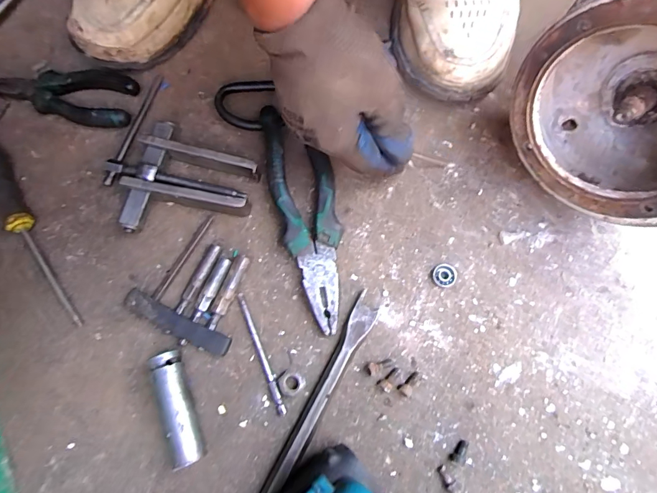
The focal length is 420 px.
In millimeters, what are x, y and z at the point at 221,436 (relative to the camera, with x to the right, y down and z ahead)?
(-82, 145, 321)

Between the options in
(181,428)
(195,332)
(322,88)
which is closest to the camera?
(322,88)

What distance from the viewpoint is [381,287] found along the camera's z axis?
347 mm

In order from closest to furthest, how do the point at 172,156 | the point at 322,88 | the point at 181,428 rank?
the point at 322,88
the point at 181,428
the point at 172,156

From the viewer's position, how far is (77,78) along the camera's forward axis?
15.21 inches

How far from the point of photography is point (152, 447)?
1.049 feet

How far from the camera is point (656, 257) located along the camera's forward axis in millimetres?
351

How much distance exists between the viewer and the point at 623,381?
328 mm

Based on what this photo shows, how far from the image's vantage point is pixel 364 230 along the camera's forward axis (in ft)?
1.18

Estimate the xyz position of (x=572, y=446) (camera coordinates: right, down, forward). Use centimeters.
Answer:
(18.3, 15.0, 31.6)

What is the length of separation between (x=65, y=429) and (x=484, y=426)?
0.32 metres

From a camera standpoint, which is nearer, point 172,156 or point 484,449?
point 484,449

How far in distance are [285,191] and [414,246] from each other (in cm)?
11.7

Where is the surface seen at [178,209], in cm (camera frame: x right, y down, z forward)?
(-13.0, -3.2, 36.7)

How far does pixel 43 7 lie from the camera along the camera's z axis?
16.50 inches

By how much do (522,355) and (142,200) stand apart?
1.086 ft

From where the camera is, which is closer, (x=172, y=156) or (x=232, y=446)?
(x=232, y=446)

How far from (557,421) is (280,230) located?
0.26 metres

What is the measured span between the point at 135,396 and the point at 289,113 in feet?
0.81

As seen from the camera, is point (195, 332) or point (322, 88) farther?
point (195, 332)

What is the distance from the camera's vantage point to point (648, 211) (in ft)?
0.93

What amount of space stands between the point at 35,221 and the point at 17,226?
0.046 ft

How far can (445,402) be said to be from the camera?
32.5 centimetres
